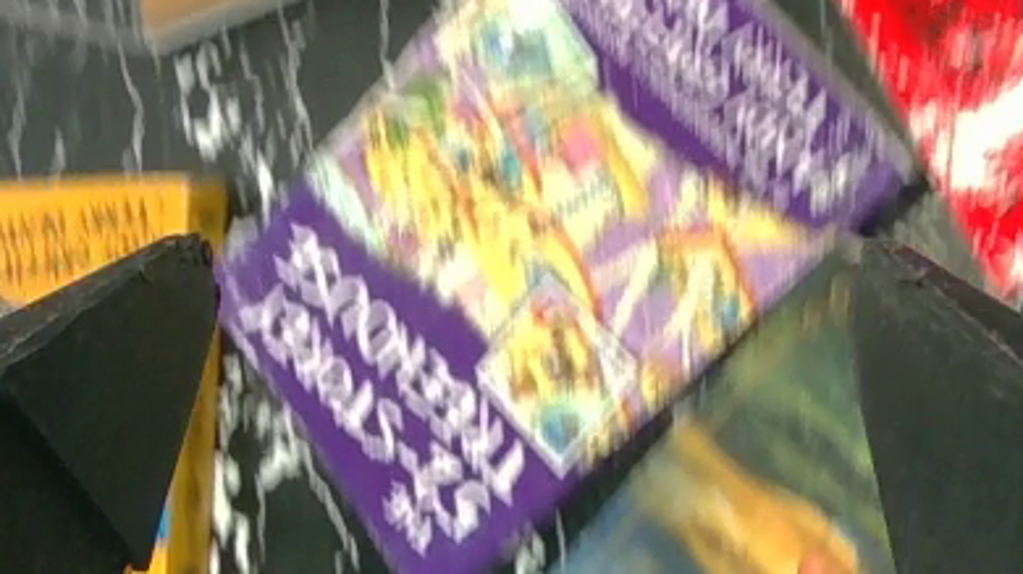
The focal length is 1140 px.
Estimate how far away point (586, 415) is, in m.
0.322
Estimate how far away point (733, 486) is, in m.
0.307
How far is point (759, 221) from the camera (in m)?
0.306
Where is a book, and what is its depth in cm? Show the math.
Pixel: (607, 158)
Edge pixels: (389, 79), (679, 390)
Span in pixels = √((679 − 389)² + (390 − 79)²) = 425 px
True span ≈ 13.3 cm
Distance from the camera = focal length × true span / span in pixels = 1140 × 13.3 / 425 = 35.7 cm
